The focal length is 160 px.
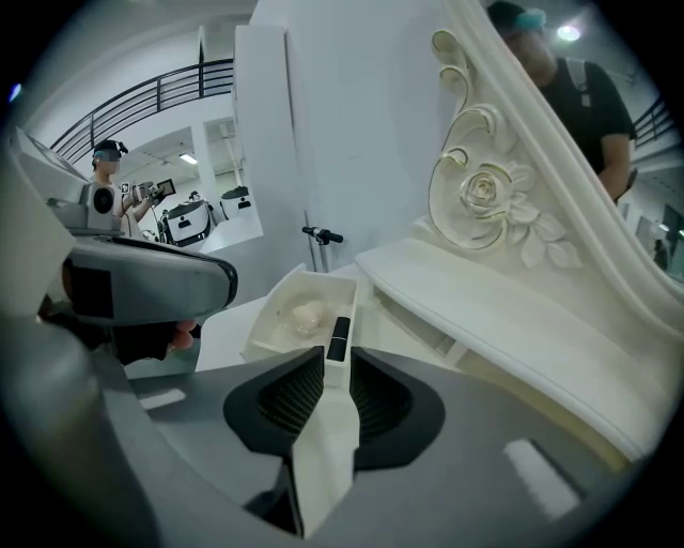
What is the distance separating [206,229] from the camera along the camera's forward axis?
170.9 cm

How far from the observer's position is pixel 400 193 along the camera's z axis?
1.013 ft

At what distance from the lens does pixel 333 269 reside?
73.1 centimetres

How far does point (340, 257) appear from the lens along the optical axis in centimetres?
64.2

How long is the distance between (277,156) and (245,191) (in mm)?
1610

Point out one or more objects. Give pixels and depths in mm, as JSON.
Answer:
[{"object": "drawer", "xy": [267, 320], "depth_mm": 190}, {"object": "lipstick", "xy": [340, 336], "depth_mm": 195}]

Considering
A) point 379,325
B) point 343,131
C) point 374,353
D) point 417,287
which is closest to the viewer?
point 374,353

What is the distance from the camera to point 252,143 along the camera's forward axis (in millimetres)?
566

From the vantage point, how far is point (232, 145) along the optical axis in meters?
2.908

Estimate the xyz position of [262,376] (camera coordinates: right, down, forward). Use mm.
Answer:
(-37, 50, 65)

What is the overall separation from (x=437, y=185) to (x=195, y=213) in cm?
243.1

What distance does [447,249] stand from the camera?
22.0cm

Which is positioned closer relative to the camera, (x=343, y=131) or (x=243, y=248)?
(x=343, y=131)

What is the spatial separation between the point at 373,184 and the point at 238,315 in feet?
1.349

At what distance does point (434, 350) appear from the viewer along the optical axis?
7.11 inches

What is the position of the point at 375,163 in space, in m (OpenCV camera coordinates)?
(0.081, -0.249, 0.332)

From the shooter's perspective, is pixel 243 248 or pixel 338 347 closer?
pixel 338 347

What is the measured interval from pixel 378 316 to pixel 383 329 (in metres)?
0.026
